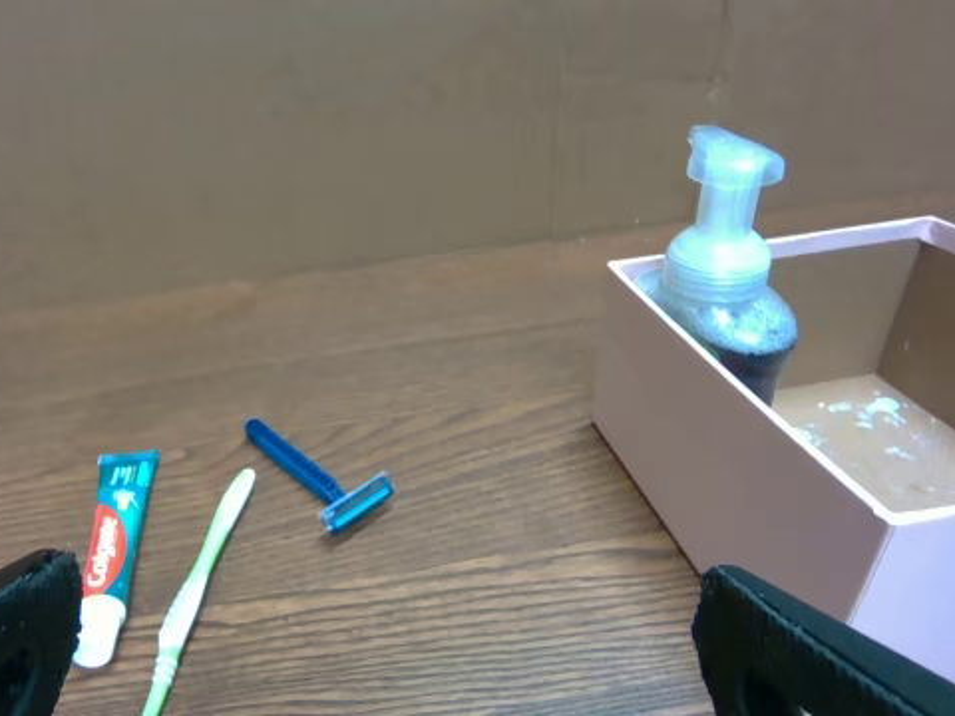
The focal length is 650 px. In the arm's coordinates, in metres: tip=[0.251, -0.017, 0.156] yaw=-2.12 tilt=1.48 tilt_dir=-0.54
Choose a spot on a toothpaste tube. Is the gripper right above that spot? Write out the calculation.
Toothpaste tube: pixel (126, 480)
Where the gripper would land: below the image
Offset right in the image ≈ -0.158 m
Offset up in the image ≈ 0.206 m
Image right, in the arm's axes = (cos(yaw), sin(yaw)) = (cos(-2.12), sin(-2.12)) = (-0.522, -0.853)
Image up, in the arm's axes = (-sin(yaw), cos(yaw)) = (0.853, -0.522)
Move = offset right * image right + offset up * image up = -0.158 * (-0.522, -0.853) + 0.206 * (0.853, -0.522) = (0.258, 0.027) m
Goal = tip + move = (0.251, -0.017) + (0.258, 0.027) = (0.509, 0.010) m
Length of the move = sqrt(0.258^2 + 0.027^2) = 0.259 m
Lined up (within 0.02 m)? 0.259 >= 0.02, so no
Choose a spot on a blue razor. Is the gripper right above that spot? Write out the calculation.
Blue razor: pixel (351, 506)
Where the gripper would land: below the image
Offset right in the image ≈ -0.030 m
Offset up in the image ≈ 0.175 m
Image right, in the arm's axes = (cos(yaw), sin(yaw)) = (cos(-2.12), sin(-2.12)) = (-0.522, -0.853)
Image up, in the arm's axes = (-sin(yaw), cos(yaw)) = (0.853, -0.522)
Move = offset right * image right + offset up * image up = -0.030 * (-0.522, -0.853) + 0.175 * (0.853, -0.522) = (0.165, -0.066) m
Goal = tip + move = (0.251, -0.017) + (0.165, -0.066) = (0.416, -0.083) m
Length of the move = sqrt(0.165^2 + (-0.066)^2) = 0.178 m
Lined up (within 0.02 m)? 0.178 >= 0.02, so no
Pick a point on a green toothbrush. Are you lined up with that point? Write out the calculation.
Green toothbrush: pixel (174, 635)
Where the gripper would land: below the image
Offset right in the image ≈ -0.105 m
Offset up in the image ≈ 0.112 m
Image right, in the arm's axes = (cos(yaw), sin(yaw)) = (cos(-2.12), sin(-2.12)) = (-0.522, -0.853)
Image up, in the arm's axes = (-sin(yaw), cos(yaw)) = (0.853, -0.522)
Move = offset right * image right + offset up * image up = -0.105 * (-0.522, -0.853) + 0.112 * (0.853, -0.522) = (0.150, 0.031) m
Goal = tip + move = (0.251, -0.017) + (0.150, 0.031) = (0.401, 0.014) m
Length of the move = sqrt(0.150^2 + 0.031^2) = 0.153 m
Lined up (within 0.02 m)? 0.153 >= 0.02, so no
